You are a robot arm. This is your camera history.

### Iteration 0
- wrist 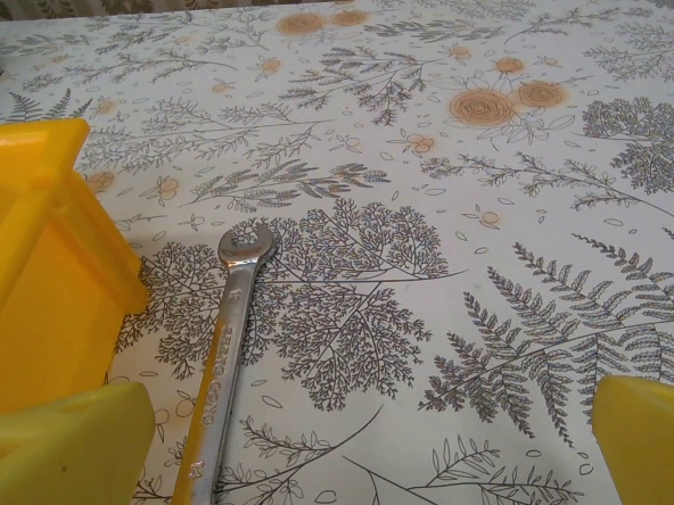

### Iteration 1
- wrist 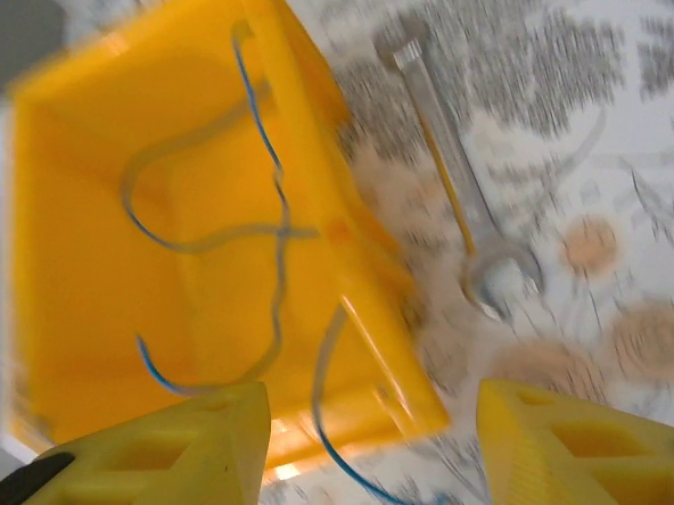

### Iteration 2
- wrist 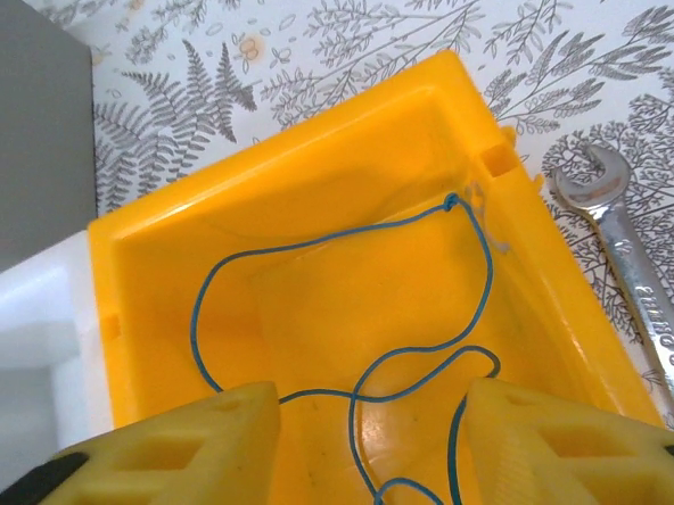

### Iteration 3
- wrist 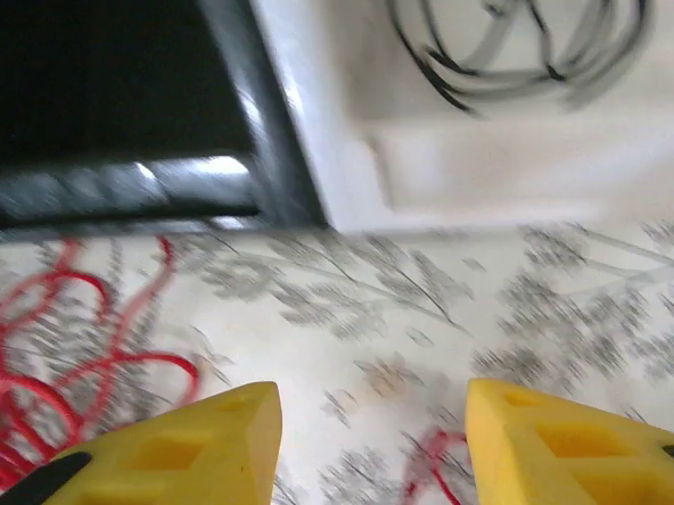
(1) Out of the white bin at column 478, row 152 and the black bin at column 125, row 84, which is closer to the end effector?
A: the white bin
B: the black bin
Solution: A
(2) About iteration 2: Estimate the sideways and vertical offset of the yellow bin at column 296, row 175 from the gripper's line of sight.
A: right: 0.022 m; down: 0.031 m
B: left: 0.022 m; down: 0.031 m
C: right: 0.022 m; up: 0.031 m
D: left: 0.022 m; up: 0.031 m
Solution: D
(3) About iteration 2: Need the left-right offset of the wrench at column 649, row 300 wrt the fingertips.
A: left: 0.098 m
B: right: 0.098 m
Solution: B
